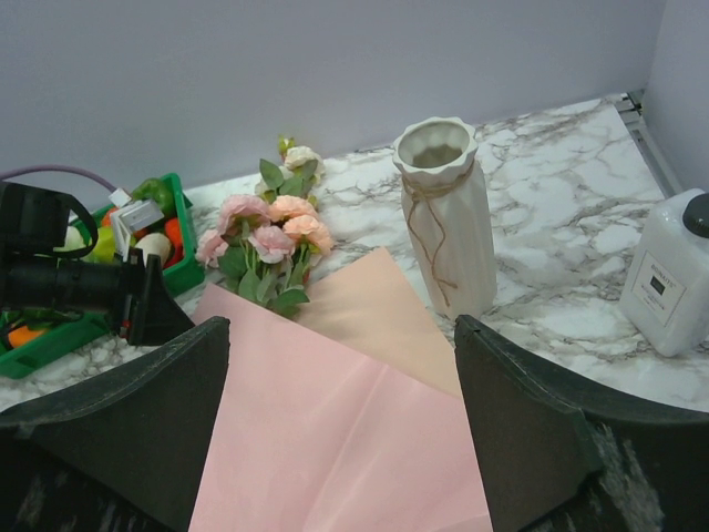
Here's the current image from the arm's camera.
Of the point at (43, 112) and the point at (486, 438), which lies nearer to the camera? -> point at (486, 438)
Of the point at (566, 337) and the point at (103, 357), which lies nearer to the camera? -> point at (566, 337)
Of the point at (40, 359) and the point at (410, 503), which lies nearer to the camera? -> point at (410, 503)
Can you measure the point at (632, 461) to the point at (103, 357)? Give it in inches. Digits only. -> 29.4
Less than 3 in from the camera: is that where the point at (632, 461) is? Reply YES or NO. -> YES
